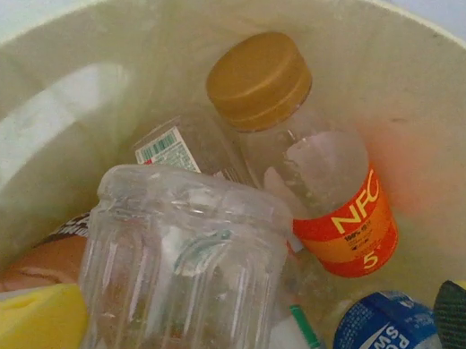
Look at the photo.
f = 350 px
the tan cap at (x=260, y=82), width
Answer: roughly 3.8cm
Estimate the true distance between the bin at (x=73, y=83) and the tan cap at (x=260, y=82).
Answer: roughly 6.8cm
Could you estimate how far the bin is from the camera?
Answer: roughly 12.6cm
Estimate the camera's range to the tan cap at (x=260, y=82).
Answer: roughly 13.0cm
